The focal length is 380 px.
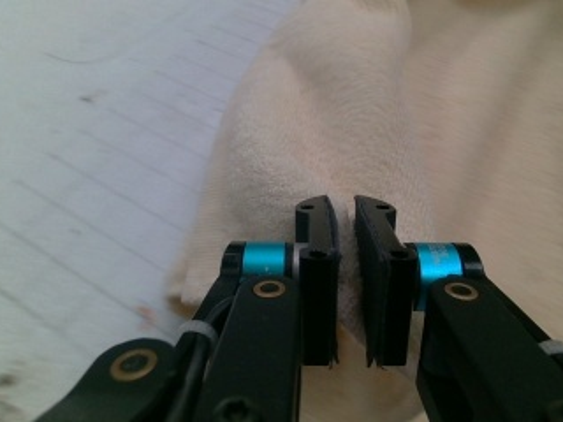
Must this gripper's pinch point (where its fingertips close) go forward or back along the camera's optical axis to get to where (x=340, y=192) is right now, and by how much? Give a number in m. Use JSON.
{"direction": "forward", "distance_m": 0.031}

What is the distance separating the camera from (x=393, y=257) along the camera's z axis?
7.7 centimetres

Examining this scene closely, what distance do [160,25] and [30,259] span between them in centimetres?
17.8

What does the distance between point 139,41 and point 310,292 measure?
0.776ft

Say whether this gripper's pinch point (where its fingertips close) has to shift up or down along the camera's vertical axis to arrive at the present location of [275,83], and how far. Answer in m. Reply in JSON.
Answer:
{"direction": "up", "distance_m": 0.068}

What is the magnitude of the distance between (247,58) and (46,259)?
0.163 meters

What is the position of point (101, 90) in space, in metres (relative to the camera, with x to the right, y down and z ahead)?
(-0.103, -0.069, 0.225)

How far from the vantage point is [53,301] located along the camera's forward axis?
0.156 m

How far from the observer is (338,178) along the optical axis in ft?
0.492

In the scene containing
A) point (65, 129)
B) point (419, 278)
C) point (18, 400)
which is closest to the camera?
point (419, 278)

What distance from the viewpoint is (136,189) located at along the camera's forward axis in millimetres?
187

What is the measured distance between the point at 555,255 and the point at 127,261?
0.619ft

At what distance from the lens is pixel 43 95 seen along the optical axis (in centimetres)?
22.2

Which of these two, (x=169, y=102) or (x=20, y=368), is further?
(x=169, y=102)

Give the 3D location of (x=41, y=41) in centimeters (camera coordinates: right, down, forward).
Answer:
(-15.2, -10.8, 25.0)

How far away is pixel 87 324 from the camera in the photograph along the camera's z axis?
5.95 inches

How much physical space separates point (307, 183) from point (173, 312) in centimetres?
7.4

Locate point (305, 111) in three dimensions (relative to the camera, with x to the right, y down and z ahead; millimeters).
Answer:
(11, -45, 173)

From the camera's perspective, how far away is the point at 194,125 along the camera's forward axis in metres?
0.211

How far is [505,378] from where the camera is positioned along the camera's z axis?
49 mm

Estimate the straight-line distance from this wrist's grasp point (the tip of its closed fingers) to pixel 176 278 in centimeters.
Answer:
8.1

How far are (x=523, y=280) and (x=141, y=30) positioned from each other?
0.880 feet

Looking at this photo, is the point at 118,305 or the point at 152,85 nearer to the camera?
the point at 118,305

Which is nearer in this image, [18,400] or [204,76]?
[18,400]

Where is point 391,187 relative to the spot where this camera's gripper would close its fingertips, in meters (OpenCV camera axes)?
(0.026, -0.017, 0.033)

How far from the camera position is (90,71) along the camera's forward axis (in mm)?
234

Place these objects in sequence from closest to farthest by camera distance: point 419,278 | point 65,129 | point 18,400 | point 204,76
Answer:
1. point 419,278
2. point 18,400
3. point 65,129
4. point 204,76
